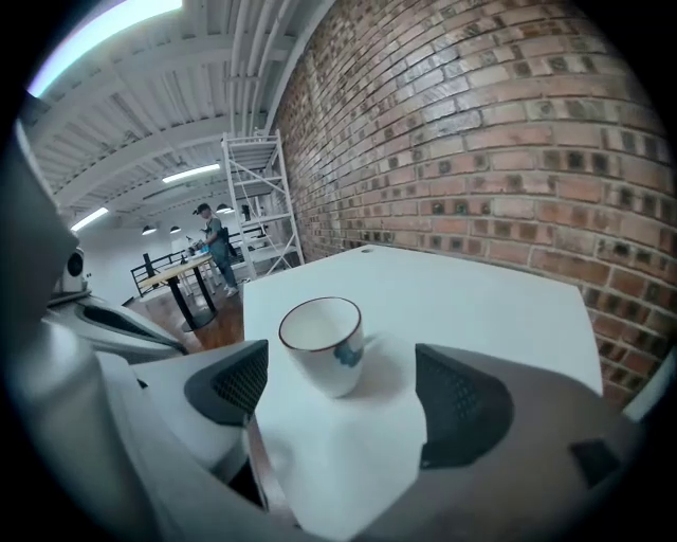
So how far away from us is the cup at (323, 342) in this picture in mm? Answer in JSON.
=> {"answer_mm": 178}
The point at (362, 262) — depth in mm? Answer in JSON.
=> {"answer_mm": 560}
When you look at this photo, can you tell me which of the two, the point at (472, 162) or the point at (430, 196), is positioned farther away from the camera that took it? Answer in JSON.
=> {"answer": "point at (430, 196)"}
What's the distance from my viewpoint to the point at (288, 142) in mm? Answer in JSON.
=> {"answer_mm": 1330}
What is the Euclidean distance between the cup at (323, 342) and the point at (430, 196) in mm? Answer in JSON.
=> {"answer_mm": 537}
